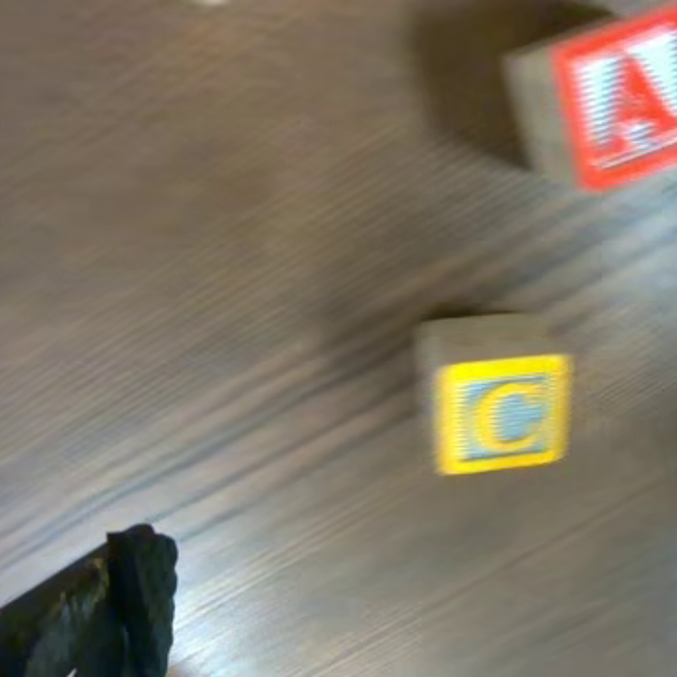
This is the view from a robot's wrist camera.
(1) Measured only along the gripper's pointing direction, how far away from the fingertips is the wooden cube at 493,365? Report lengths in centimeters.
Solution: 5.6 centimeters
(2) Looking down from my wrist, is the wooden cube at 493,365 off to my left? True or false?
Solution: false
